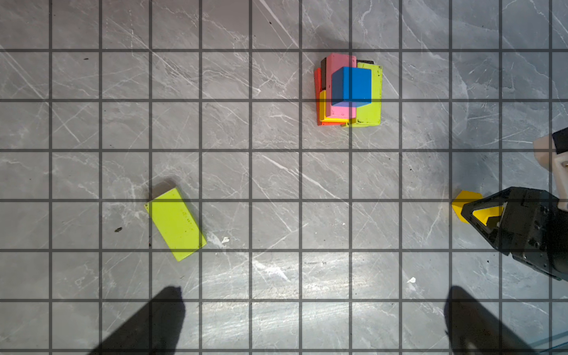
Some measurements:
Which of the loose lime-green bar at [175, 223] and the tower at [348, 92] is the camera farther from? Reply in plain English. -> The loose lime-green bar is deeper.
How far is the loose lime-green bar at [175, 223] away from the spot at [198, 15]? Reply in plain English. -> Around 195 millimetres, point to point.
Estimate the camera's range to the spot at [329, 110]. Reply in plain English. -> About 267 millimetres.
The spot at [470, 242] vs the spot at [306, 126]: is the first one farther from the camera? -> yes
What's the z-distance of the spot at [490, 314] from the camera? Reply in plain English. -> Estimated at 75 millimetres.
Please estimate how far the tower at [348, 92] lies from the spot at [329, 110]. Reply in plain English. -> About 37 millimetres.
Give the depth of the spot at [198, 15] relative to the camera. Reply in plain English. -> 271 millimetres, roughly.
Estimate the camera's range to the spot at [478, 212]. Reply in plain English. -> Close to 322 millimetres.
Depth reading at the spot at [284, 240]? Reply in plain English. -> Approximately 313 millimetres.
